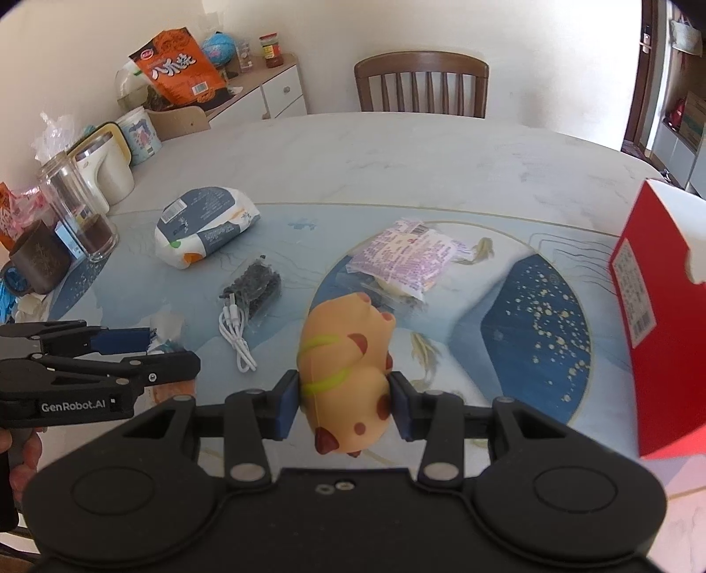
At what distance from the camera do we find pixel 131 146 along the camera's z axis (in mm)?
596

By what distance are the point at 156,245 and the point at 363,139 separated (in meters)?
0.346

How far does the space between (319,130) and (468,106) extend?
752 mm

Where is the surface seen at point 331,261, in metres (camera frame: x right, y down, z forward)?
(-0.014, -0.039, 0.318)

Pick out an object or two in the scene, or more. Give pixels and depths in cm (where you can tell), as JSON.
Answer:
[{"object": "glass jar", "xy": [82, 212]}, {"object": "white cable", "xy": [236, 335]}, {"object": "mug", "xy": [38, 260]}, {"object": "orange toy animal", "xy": [347, 357], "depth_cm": 13.2}, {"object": "kettle", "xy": [104, 172], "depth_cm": 45.7}]

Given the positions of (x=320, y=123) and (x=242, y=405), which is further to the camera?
(x=320, y=123)

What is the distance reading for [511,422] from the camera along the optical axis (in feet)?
0.234

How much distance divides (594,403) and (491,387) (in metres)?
0.090

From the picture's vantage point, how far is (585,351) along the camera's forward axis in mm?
217

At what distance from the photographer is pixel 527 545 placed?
33 mm

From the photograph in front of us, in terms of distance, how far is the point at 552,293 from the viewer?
25.7 centimetres

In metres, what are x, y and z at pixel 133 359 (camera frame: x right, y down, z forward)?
(-0.122, 0.033, 0.159)

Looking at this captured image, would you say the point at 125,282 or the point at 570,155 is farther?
the point at 570,155

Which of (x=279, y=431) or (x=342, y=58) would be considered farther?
(x=342, y=58)

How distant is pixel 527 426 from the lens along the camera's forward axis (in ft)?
0.242

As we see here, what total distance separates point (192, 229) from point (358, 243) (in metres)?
0.190

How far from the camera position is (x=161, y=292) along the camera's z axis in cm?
33.2

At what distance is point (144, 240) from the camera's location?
40.8 cm
